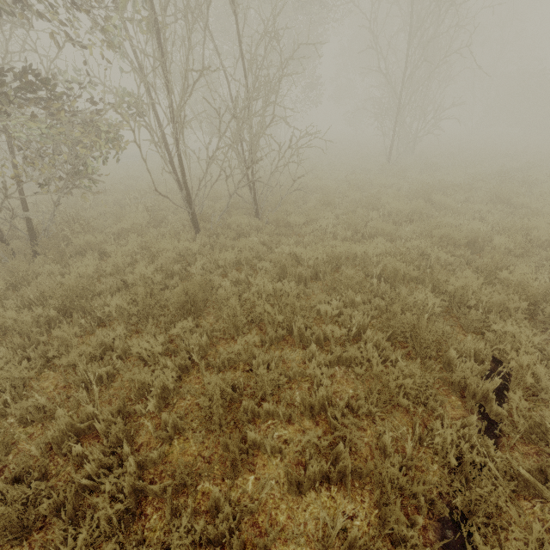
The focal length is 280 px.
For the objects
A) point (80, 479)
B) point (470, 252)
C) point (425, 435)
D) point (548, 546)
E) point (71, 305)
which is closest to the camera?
point (548, 546)

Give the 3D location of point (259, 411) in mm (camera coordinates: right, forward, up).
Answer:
(-168, 3076, -1524)

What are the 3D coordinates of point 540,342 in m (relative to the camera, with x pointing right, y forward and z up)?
(3.51, 3.64, -0.89)

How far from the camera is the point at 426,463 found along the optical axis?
8.89 feet

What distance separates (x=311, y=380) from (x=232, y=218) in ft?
17.6

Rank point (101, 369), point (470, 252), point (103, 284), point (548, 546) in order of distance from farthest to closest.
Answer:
point (470, 252), point (103, 284), point (101, 369), point (548, 546)

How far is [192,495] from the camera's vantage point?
7.88ft

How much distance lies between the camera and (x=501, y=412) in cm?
294

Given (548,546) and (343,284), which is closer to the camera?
(548,546)

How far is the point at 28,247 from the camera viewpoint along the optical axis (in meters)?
7.09

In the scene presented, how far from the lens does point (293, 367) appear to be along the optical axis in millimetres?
3635

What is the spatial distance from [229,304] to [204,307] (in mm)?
1159

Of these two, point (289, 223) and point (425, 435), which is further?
point (289, 223)

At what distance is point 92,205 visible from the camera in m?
10.3

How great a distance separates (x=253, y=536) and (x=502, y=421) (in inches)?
110

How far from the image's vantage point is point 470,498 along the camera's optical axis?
7.22ft

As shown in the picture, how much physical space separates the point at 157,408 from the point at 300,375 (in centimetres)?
175

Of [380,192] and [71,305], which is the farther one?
[380,192]

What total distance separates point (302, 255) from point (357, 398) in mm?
3135

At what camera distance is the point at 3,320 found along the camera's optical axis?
4109 mm

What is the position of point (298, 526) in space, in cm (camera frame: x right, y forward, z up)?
(20, 233, -213)

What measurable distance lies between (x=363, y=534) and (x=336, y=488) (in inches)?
14.5

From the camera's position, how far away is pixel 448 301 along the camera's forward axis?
4.86m
